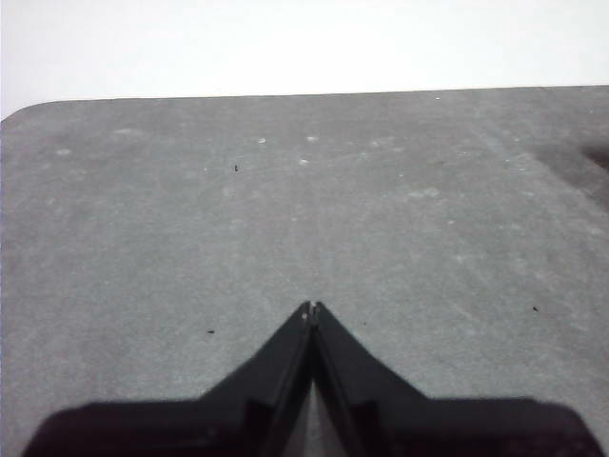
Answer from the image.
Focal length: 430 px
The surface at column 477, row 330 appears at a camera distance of 280mm.
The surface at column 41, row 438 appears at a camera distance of 52mm.
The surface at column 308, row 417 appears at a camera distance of 229mm.
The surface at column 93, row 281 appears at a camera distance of 322mm.
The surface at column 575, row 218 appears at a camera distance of 394mm.
